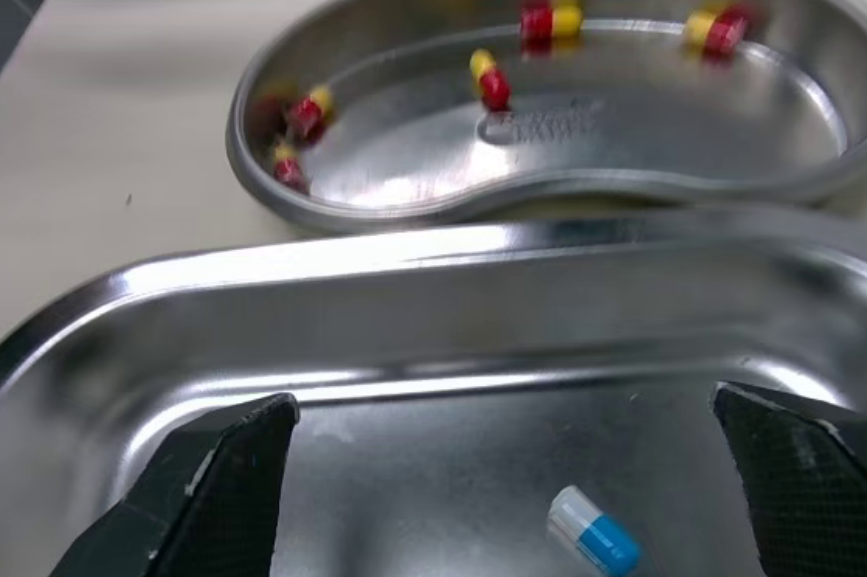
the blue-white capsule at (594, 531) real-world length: 20 millimeters
